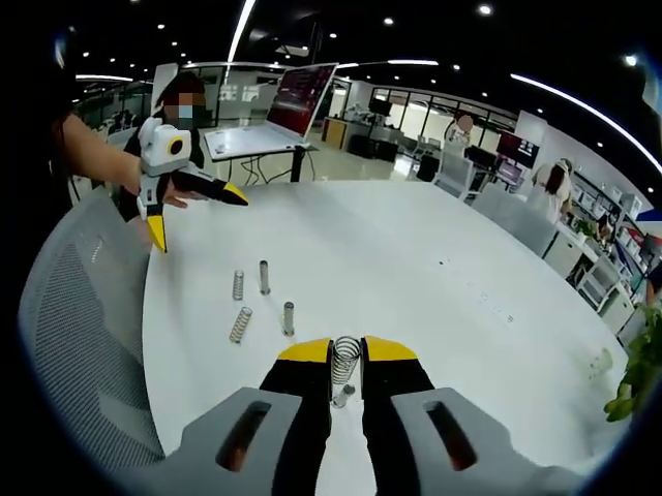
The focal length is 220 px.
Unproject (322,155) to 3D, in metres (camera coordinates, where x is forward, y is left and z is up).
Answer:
(4.326, 0.377, 1.858)

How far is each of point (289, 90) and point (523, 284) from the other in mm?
959

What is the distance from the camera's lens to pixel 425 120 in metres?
4.991

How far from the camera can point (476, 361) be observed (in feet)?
0.856

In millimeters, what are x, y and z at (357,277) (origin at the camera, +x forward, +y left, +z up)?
(384, -30, -59)

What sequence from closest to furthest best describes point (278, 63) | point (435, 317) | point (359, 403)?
point (359, 403) < point (435, 317) < point (278, 63)

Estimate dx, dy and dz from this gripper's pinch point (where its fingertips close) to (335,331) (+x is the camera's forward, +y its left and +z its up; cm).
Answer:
(15.8, 1.0, -5.7)

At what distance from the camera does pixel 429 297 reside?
37.1 centimetres

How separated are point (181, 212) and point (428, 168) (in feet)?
15.669

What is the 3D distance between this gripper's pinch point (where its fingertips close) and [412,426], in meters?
0.087

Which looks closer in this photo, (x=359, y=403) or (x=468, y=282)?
(x=359, y=403)

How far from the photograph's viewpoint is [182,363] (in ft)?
0.606

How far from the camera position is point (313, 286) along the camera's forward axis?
0.345 m

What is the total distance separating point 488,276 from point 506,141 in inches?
123.86

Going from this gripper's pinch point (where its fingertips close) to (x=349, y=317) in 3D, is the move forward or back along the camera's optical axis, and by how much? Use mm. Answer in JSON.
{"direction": "forward", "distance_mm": 182}

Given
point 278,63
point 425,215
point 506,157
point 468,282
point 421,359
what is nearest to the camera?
point 421,359

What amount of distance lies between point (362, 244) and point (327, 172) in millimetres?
3217

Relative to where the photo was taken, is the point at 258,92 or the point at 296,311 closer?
the point at 296,311

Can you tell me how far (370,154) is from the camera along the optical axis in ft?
16.172

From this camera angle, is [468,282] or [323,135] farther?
[323,135]

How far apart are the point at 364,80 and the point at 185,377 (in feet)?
23.131

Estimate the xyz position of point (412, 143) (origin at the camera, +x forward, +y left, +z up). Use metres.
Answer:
(5.347, -1.973, 2.777)

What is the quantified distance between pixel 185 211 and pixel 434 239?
2.170 ft

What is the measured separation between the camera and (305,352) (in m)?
0.090

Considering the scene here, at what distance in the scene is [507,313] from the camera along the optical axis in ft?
1.179

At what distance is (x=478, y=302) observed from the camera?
14.93 inches

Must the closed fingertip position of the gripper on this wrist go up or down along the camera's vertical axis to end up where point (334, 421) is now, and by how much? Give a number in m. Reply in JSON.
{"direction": "down", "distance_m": 0.129}
